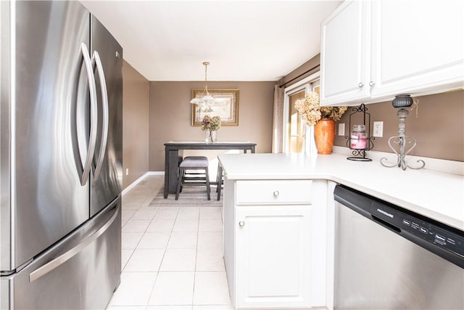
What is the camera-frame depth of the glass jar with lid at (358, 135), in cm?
184.2
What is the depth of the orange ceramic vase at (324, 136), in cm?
220.7
